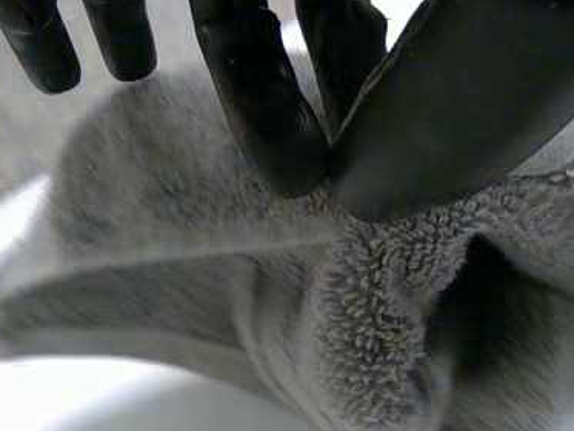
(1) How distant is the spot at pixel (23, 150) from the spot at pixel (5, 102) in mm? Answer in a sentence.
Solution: The Euclidean distance from the spot at pixel (5, 102) to the spot at pixel (23, 150) measures 56 mm.
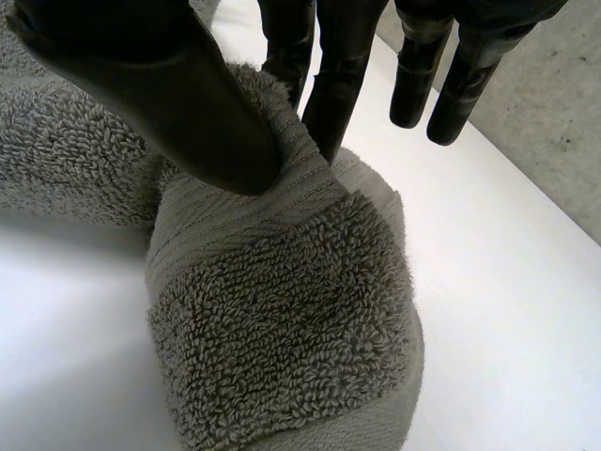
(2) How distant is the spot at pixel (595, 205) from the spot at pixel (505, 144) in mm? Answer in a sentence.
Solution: The Euclidean distance from the spot at pixel (505, 144) to the spot at pixel (595, 205) measures 163 mm.
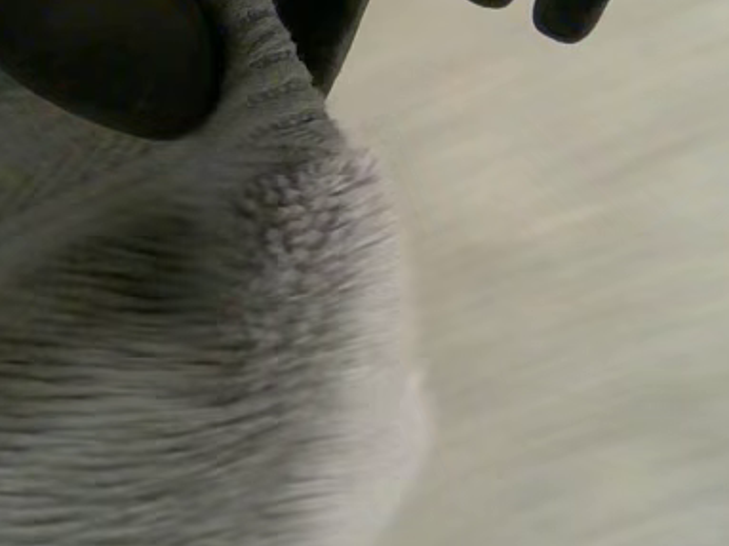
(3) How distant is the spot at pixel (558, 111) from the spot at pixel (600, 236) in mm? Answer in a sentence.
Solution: The Euclidean distance from the spot at pixel (600, 236) to the spot at pixel (558, 111) measures 101 mm.
